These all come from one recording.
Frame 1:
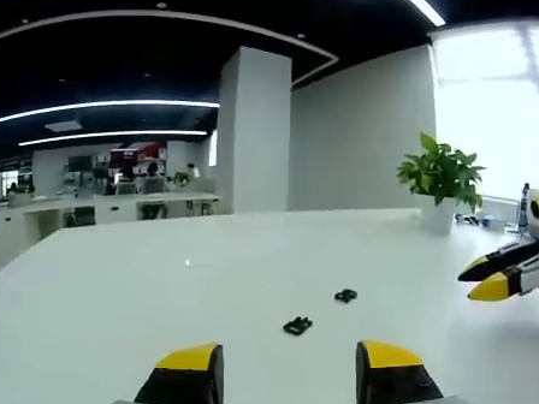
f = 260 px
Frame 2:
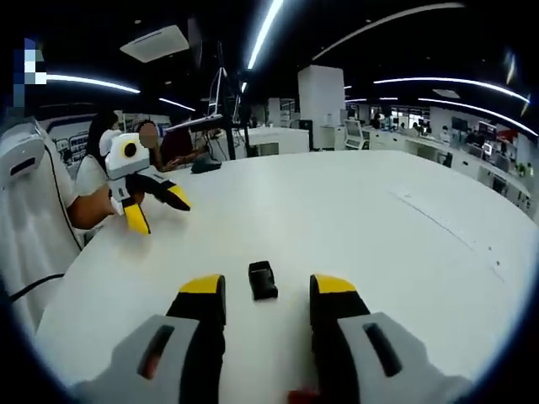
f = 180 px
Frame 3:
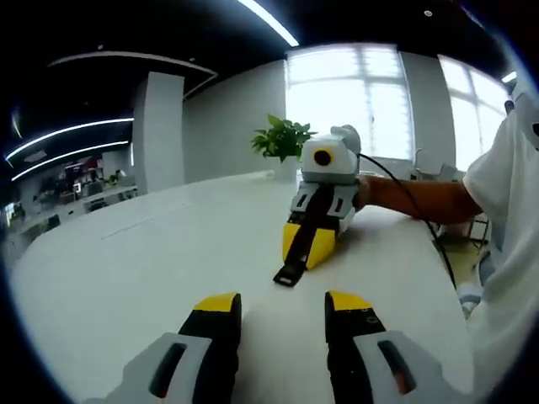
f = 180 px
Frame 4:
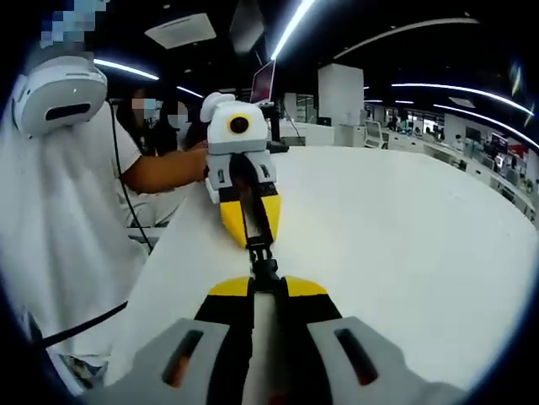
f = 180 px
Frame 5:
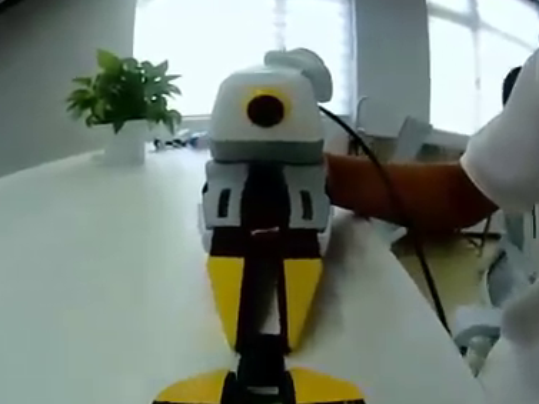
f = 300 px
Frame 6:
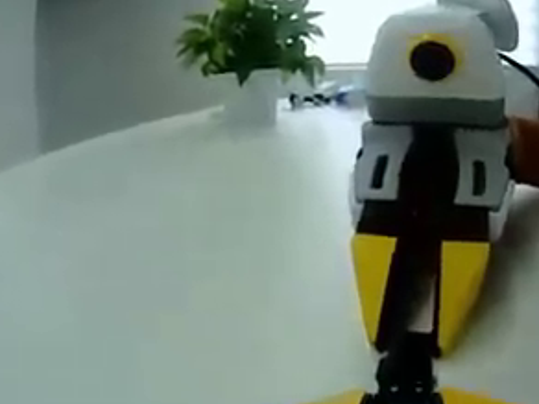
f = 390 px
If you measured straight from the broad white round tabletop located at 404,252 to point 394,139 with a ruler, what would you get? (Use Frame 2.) That's roughly 271.8 cm.
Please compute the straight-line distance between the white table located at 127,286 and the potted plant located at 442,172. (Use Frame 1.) I get 96.2 cm.
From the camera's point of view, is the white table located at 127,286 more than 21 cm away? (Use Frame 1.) yes
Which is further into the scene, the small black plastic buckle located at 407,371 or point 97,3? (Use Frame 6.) Point 97,3 sits farther back.
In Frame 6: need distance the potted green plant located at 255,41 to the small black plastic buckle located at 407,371 Best guess: 83.8 cm.
